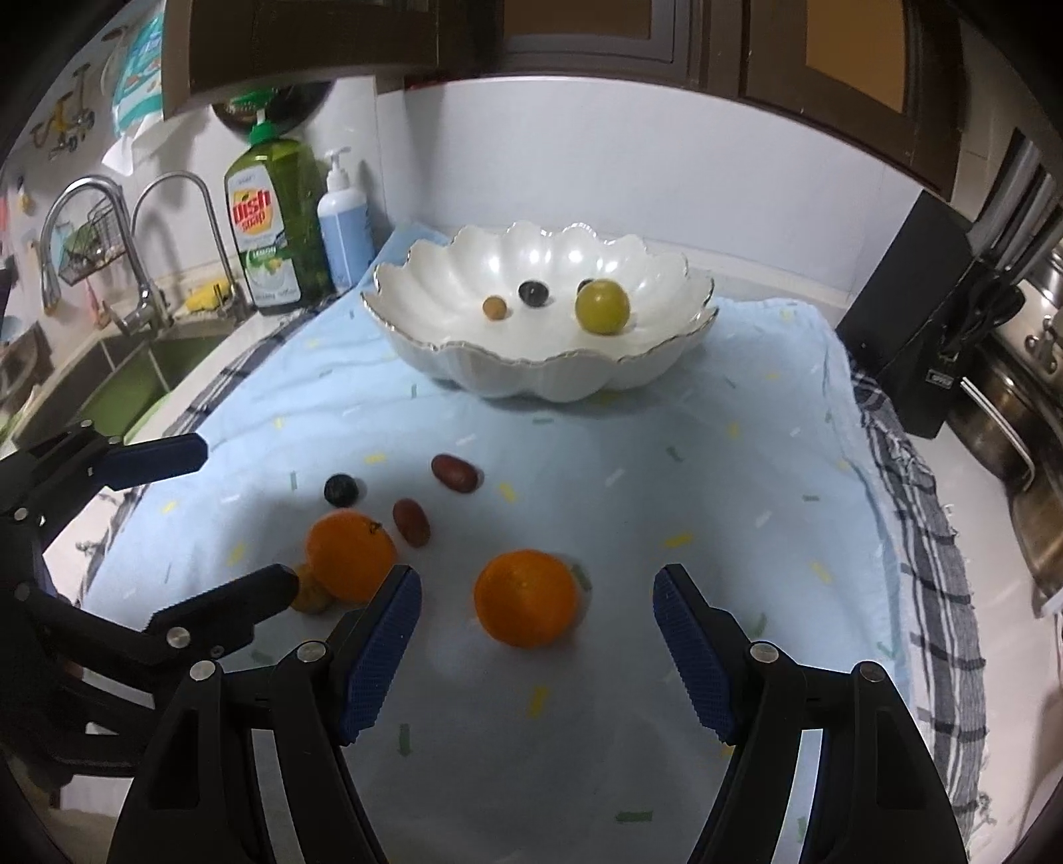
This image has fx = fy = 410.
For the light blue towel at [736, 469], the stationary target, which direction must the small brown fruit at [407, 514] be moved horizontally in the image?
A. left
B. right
B
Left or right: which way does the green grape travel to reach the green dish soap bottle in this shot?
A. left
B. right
A
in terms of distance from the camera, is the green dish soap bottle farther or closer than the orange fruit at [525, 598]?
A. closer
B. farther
B
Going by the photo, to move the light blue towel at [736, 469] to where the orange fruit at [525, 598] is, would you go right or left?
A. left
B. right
A
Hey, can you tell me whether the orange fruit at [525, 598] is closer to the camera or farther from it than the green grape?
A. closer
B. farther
A
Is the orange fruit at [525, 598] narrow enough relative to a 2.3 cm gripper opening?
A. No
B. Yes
A
